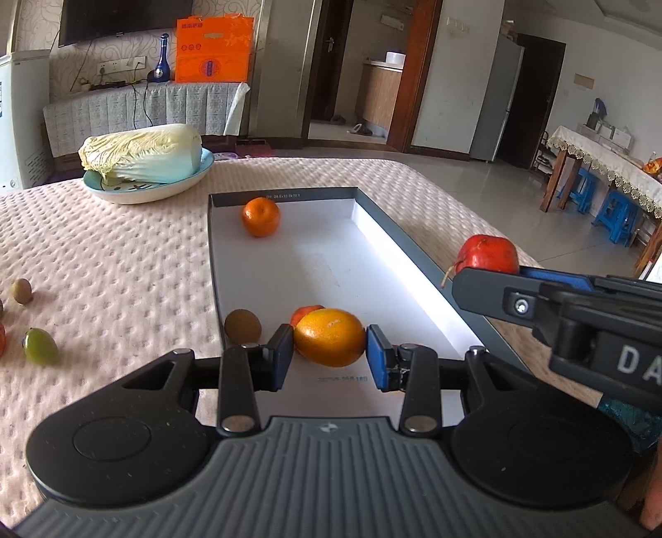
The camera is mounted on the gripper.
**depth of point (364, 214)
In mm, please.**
The depth is 345 mm.

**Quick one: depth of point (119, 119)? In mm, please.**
Somewhere near 1243 mm.

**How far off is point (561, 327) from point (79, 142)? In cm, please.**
Around 196.5 cm, point to point.

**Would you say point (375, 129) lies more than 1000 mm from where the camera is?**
Yes

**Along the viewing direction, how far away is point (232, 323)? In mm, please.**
194 mm from the camera.

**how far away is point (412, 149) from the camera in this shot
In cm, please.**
262.3 cm, roughly.

